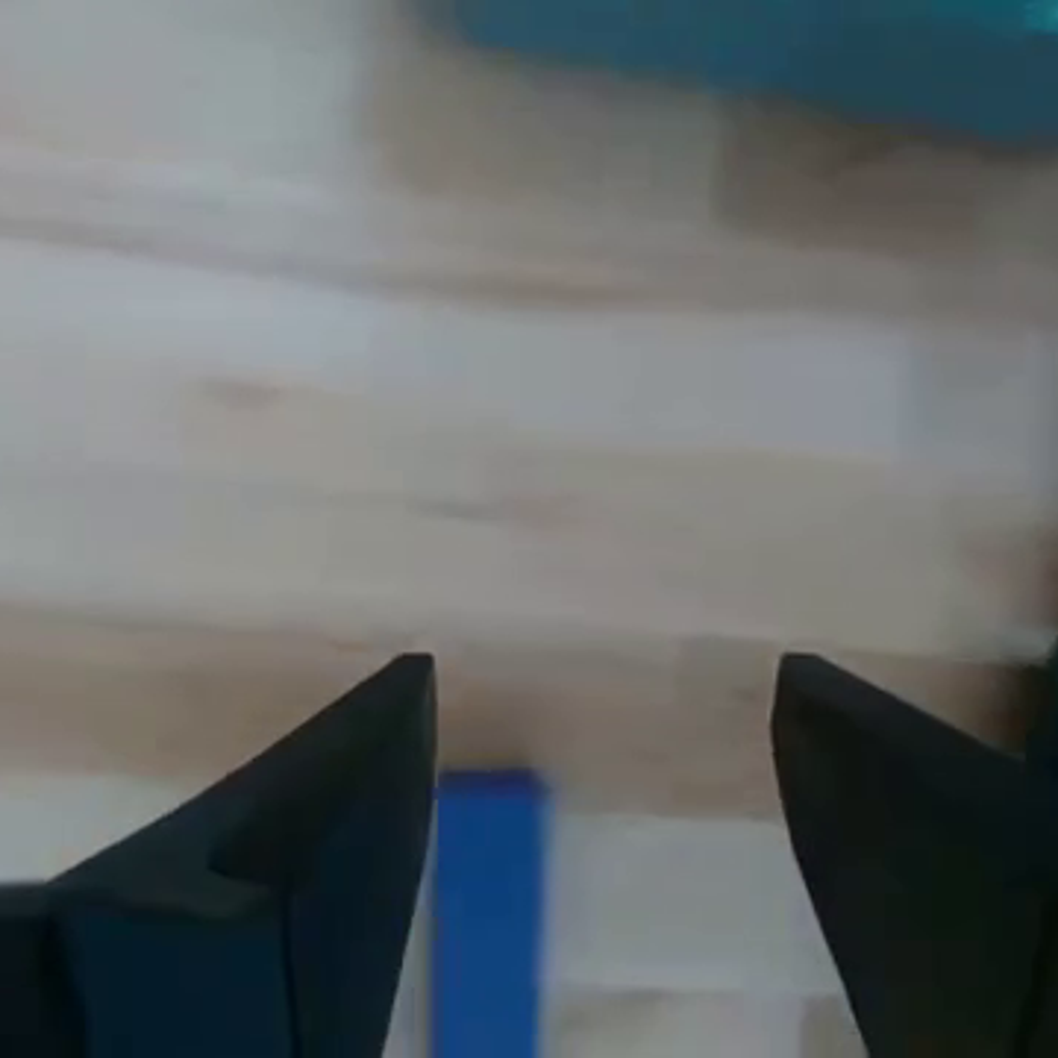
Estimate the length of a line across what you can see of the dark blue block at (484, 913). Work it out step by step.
Real span ≈ 2.5 cm
Edge pixels: (432, 912), (544, 915)
Span in pixels = √((544 − 432)² + (915 − 912)²) = 112 px
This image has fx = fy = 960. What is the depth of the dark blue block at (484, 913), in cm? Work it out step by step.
Depth = focal length × real span ÷ span in pixels = 960 × 2.5 ÷ 112 = 21.4 cm
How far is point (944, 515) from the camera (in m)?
0.224
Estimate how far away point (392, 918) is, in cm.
8.5
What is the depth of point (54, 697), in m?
0.204
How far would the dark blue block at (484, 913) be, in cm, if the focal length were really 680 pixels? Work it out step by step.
Depth = focal length × real span ÷ span in pixels = 680 × 2.5 ÷ 112 = 15.2 cm
